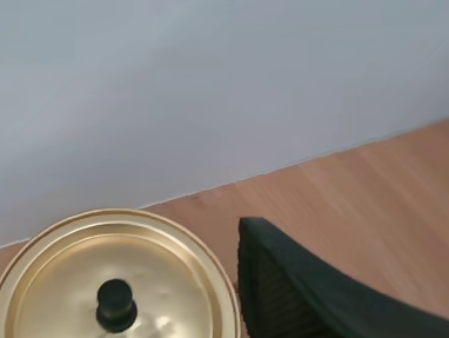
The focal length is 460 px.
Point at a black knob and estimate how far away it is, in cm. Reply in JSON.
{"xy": [114, 304], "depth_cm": 28.8}
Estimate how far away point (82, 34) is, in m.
0.302
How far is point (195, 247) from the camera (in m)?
0.350
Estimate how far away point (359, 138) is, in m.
0.529
